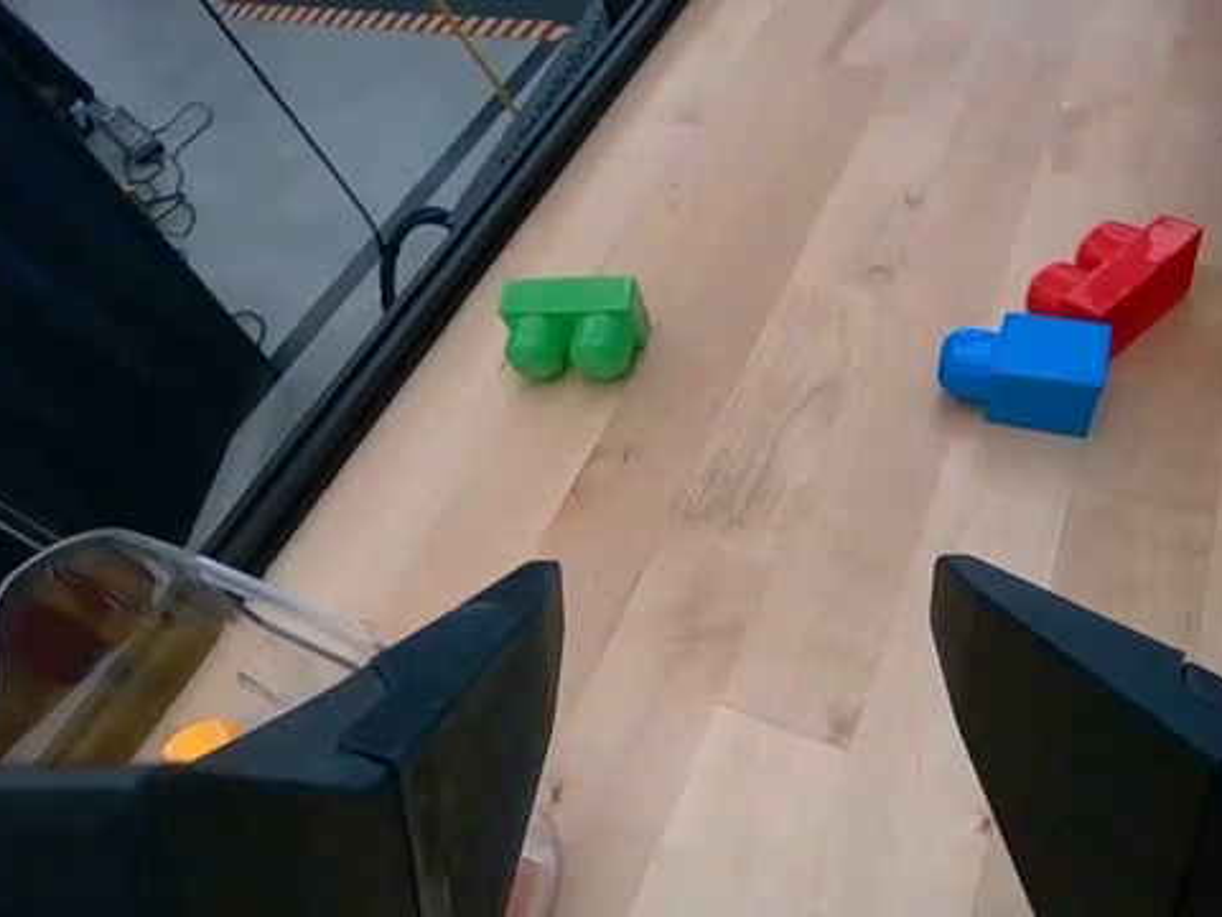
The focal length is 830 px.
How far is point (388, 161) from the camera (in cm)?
217.5
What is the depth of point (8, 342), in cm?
118.7
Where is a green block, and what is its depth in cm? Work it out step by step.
Location: (576, 317)
Edge pixels: (507, 327), (647, 327)
Apparent size = 647 - 507 = 140 px
True size: about 6.4 cm
Depth = focal length * true size / apparent size = 830 * 6.4 / 140 = 37.9 cm
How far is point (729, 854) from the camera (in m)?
0.261
